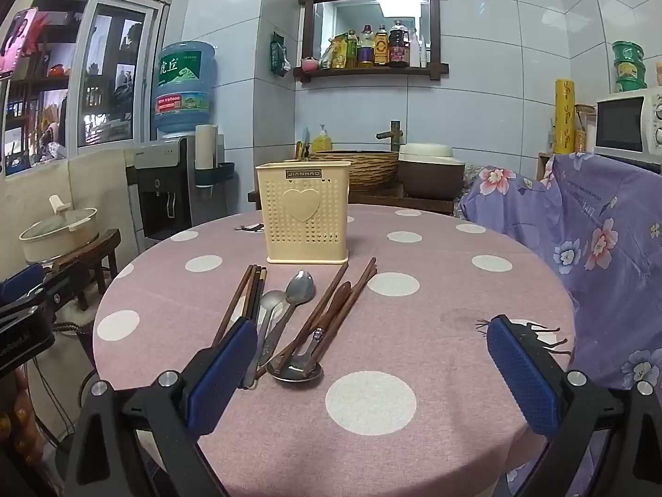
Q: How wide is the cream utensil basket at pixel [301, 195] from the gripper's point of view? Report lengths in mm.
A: 131 millimeters
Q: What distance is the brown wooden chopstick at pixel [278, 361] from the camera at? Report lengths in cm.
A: 22.9 centimeters
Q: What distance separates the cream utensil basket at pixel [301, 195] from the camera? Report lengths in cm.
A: 41.2 centimeters
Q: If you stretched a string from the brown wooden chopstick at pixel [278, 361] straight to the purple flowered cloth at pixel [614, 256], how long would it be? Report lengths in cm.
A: 81.0 centimeters
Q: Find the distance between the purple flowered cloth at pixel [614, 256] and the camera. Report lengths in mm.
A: 560 millimeters
